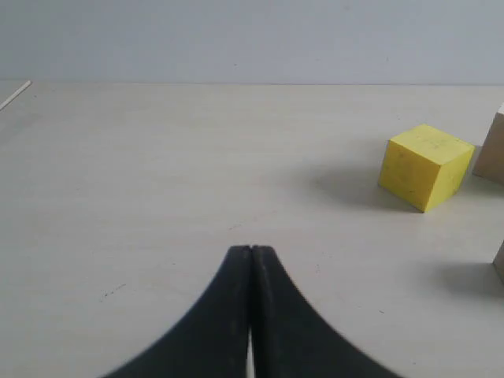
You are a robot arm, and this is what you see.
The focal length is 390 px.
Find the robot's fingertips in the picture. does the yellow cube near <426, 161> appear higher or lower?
higher
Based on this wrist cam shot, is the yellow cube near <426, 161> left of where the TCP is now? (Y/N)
N
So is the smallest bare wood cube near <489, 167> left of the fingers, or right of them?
right
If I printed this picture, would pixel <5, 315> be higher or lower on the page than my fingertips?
lower
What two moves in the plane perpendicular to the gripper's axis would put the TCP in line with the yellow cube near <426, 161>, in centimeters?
right by 16.7, down by 5.1
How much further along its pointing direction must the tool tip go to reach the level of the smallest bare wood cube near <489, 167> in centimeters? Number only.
31.3
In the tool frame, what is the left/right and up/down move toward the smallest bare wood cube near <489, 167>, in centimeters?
right by 26.6, down by 7.8
